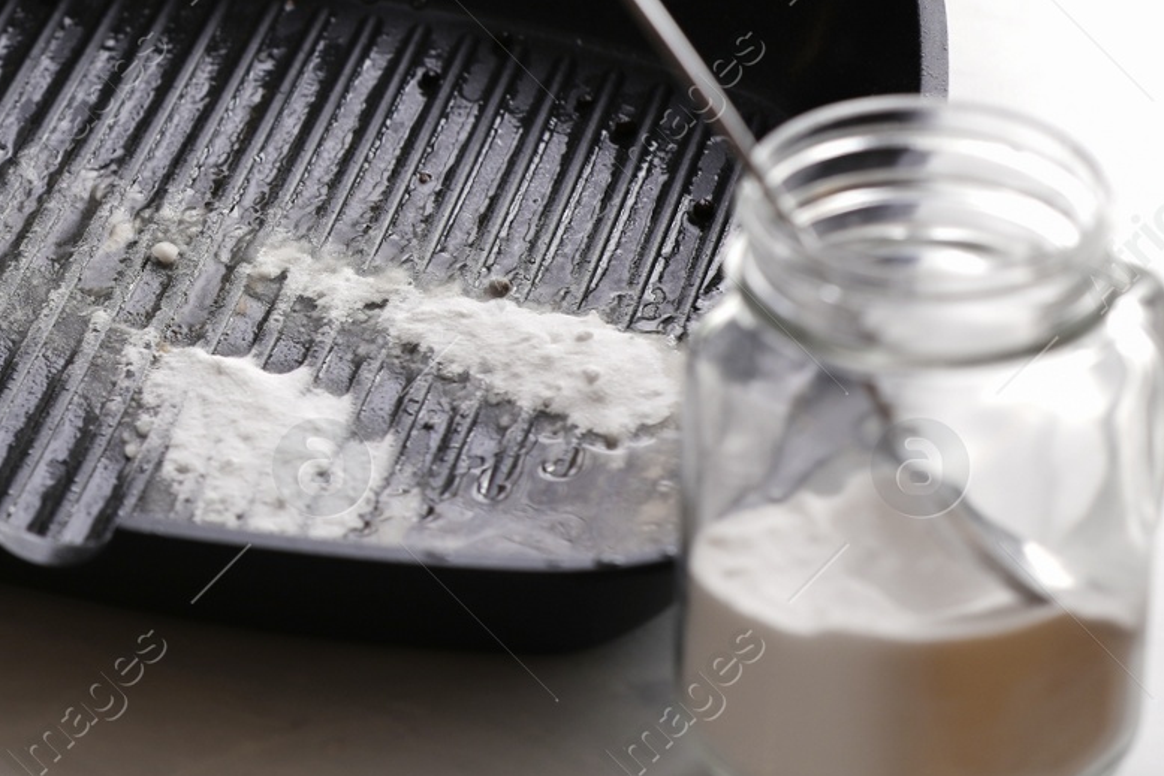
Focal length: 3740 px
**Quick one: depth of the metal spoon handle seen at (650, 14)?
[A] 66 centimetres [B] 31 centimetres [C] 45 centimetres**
A

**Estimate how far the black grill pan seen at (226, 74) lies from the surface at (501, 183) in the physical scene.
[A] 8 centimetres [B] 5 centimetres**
A

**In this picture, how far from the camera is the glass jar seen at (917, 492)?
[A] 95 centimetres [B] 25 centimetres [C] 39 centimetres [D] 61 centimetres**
D

